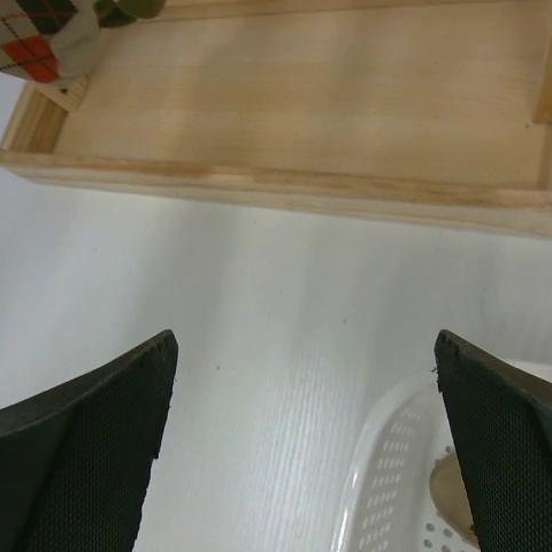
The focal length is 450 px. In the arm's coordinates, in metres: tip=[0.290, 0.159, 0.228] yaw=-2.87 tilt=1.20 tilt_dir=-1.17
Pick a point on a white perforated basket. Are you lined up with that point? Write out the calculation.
White perforated basket: at (386, 511)
Where the gripper would land if lowered straight down: (395, 386)
Offset right in the picture ≈ -0.006 m
Offset up in the picture ≈ -0.082 m
Picture right, in the arm's axes = (cos(yaw), sin(yaw)) = (cos(-2.87), sin(-2.87)) = (-0.963, -0.268)
Picture up, in the arm's axes = (-sin(yaw), cos(yaw)) = (0.268, -0.963)
Move = offset right × picture right + offset up × picture up = -0.006 × (-0.963, -0.268) + (-0.082) × (0.268, -0.963) = (-0.016, 0.081) m
Target = tip + move = (0.290, 0.159) + (-0.016, 0.081) = (0.274, 0.240) m
Length of the move = √((-0.016)² + 0.081²) = 0.083 m
Lined up (within 0.02 m)? 0.083 ≥ 0.02, so no
